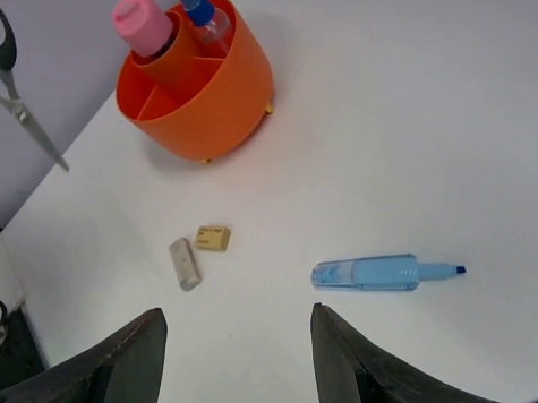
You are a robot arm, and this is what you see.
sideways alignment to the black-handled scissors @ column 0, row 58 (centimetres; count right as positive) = -14.6
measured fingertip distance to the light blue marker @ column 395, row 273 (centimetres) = 21.0
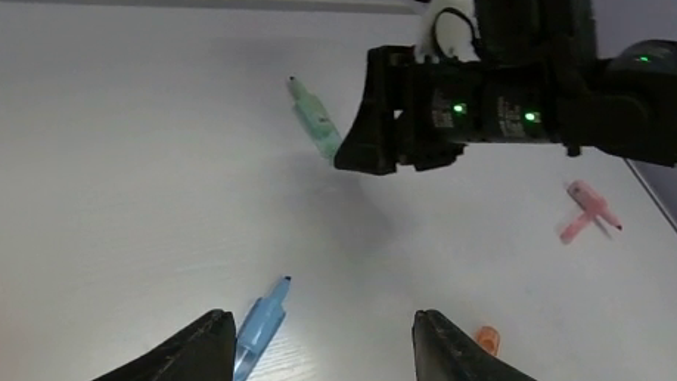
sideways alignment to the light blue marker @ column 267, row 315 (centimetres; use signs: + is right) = -5.3
